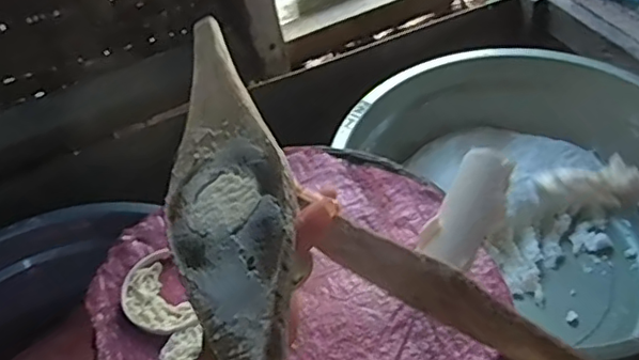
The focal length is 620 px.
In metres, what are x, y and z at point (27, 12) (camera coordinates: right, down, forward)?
(-0.356, -0.203, 0.789)

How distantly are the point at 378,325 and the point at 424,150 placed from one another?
13.88 inches

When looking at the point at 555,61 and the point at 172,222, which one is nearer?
the point at 172,222

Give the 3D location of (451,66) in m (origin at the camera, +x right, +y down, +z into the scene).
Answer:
(0.165, -0.140, 0.778)

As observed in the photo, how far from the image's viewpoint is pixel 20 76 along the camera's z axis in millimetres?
832

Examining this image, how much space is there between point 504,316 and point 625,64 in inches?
20.51

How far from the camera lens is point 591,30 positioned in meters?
0.78

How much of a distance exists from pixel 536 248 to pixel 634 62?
0.25 metres

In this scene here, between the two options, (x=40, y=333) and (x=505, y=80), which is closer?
(x=40, y=333)

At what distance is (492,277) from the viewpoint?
529mm

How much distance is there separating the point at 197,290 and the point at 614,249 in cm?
63.7

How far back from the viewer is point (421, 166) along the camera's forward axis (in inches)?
31.83

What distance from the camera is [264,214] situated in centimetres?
29.4

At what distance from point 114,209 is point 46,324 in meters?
0.16

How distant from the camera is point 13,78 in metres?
0.83

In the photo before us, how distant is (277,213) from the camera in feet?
0.96

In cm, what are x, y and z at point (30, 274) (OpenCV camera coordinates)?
(-31.0, 10.2, 67.9)

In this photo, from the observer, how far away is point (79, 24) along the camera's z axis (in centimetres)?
82.4

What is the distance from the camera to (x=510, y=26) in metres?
0.87

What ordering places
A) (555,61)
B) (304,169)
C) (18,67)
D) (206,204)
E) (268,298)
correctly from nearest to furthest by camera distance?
1. (268,298)
2. (206,204)
3. (304,169)
4. (555,61)
5. (18,67)

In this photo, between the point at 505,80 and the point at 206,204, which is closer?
the point at 206,204

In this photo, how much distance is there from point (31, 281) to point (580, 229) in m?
0.65

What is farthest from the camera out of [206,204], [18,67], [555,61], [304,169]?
[18,67]
